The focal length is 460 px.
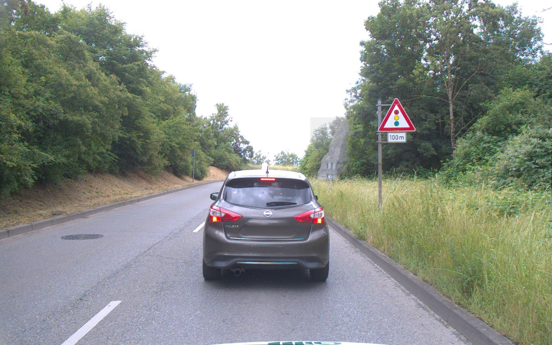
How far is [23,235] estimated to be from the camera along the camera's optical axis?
33.2 ft

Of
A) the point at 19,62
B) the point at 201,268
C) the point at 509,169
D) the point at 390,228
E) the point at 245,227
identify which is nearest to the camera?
the point at 245,227

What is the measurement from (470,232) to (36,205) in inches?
503

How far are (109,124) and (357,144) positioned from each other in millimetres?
21442

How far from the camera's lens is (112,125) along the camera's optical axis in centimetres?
1719

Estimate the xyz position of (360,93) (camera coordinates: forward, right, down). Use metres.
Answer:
(34.05, 5.89, -5.35)

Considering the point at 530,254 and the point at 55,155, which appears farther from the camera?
the point at 55,155

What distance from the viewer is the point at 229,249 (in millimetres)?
5898

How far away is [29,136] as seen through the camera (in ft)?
44.7

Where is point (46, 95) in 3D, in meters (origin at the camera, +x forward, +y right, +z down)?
(14.32, -7.22, -2.18)

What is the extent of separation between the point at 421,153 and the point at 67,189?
23.5 m

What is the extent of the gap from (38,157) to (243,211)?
8967mm

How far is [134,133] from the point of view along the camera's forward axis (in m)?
25.2

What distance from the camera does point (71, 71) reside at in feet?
54.2

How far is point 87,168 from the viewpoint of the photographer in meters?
21.3

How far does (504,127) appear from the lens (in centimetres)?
2204

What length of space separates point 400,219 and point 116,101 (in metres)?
12.4

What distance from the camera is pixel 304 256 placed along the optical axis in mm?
5948

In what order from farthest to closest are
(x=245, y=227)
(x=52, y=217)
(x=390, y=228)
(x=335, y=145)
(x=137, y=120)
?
(x=137, y=120)
(x=335, y=145)
(x=52, y=217)
(x=390, y=228)
(x=245, y=227)

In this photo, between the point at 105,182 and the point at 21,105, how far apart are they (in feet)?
33.6

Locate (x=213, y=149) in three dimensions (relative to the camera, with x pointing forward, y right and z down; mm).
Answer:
(71080, -10238, -3006)

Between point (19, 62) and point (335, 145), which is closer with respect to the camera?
point (19, 62)

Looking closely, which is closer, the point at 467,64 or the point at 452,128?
the point at 452,128
